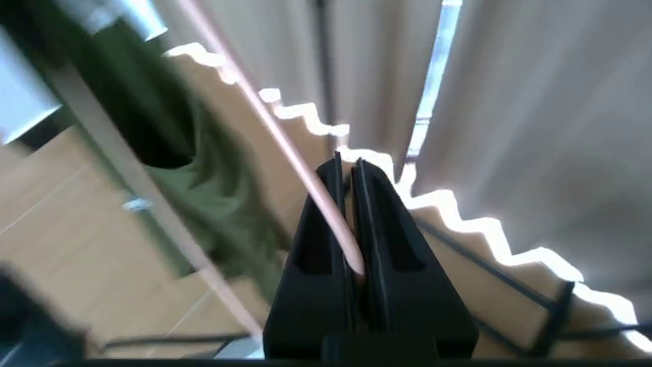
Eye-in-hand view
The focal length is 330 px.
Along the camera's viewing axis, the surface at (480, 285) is 104.4 cm out.
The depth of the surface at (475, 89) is 68.7 cm.
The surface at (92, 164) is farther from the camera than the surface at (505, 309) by 49.9 cm.
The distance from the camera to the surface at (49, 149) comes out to 159.9 cm.
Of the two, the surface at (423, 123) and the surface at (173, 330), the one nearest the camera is the surface at (423, 123).
